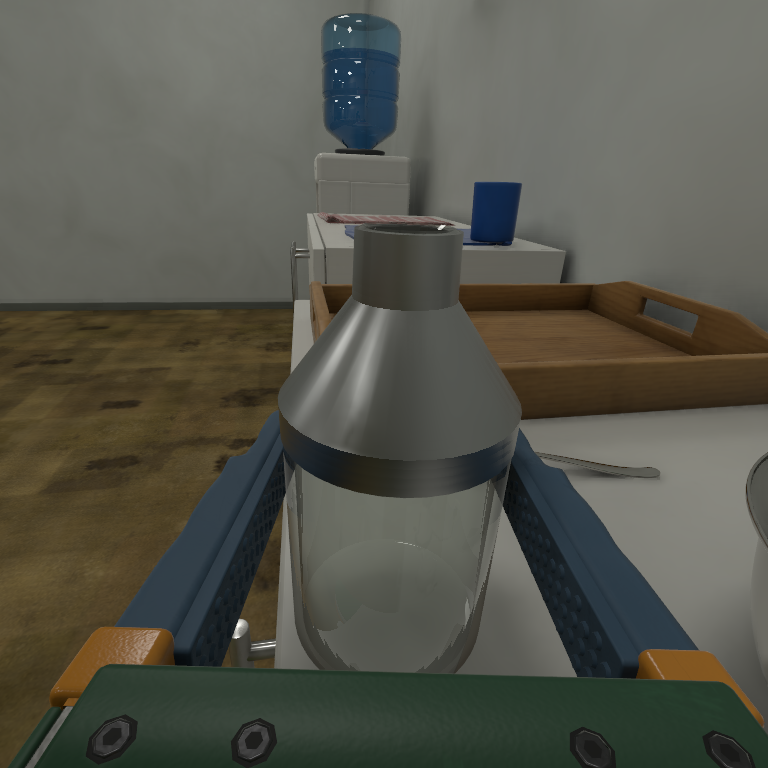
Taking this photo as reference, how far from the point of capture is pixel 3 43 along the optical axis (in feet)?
8.10

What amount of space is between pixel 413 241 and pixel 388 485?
55 mm

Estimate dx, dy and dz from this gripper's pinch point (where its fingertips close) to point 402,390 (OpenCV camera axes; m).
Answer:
(0.001, -0.017, -0.067)

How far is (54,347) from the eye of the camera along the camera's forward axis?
243.7 cm

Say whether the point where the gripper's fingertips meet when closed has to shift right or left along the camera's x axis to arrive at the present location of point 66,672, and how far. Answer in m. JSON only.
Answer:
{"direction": "left", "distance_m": 0.048}

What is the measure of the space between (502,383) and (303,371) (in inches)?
2.06

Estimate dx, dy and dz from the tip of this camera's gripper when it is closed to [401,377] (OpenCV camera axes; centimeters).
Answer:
(0.1, -2.0, -6.7)

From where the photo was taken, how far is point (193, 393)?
6.510ft

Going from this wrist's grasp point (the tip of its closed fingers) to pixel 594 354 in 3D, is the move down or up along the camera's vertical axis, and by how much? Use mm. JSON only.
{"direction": "up", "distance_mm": 49}

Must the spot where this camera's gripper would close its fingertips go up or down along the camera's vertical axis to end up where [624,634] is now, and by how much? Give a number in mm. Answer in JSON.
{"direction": "down", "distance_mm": 24}

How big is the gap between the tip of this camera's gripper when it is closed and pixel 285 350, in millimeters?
2437

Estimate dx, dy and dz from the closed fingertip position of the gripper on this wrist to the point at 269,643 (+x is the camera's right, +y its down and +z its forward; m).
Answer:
(-0.067, 0.126, 0.078)

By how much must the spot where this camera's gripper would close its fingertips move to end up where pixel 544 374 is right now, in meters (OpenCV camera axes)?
(0.115, -0.026, 0.157)

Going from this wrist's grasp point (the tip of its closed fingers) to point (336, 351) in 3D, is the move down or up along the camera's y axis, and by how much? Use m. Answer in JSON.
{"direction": "up", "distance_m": 0.027}

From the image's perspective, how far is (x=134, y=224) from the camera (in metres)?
2.95

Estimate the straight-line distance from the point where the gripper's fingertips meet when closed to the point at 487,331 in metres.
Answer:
0.38

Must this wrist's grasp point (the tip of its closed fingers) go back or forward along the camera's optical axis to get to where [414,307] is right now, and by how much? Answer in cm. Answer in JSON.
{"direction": "back", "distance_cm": 6.4}

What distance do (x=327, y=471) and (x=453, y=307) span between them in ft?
0.17

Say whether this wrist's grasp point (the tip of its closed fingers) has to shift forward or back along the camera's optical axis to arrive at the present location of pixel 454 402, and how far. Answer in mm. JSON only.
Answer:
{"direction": "back", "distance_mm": 65}

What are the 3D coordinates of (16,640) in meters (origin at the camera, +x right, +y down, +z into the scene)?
(-0.764, 0.533, 0.915)
